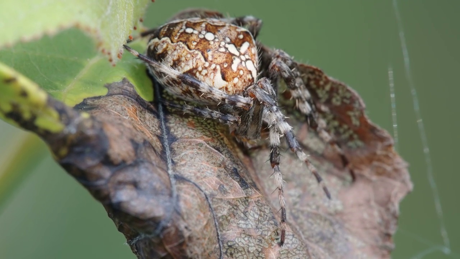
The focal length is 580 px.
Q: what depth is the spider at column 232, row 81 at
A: 0.063 metres
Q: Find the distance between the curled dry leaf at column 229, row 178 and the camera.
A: 0.056 metres
